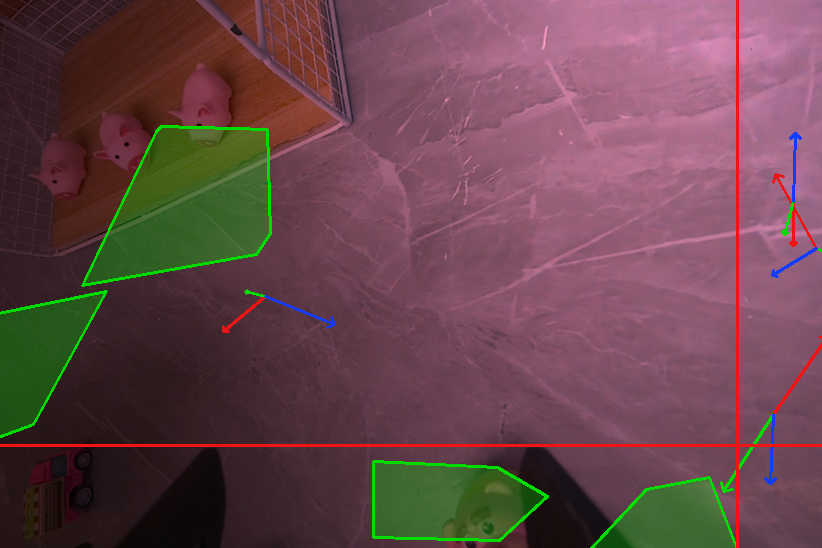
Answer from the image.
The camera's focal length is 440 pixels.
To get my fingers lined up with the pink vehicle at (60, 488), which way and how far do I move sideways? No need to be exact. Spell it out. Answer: Eight inches left.
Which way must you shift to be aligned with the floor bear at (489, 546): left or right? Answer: Right.
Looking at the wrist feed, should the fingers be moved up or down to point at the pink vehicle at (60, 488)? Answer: Down.
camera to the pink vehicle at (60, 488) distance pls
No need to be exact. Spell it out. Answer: Twelve inches.
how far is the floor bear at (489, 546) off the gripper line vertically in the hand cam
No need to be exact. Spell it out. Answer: Four inches down.
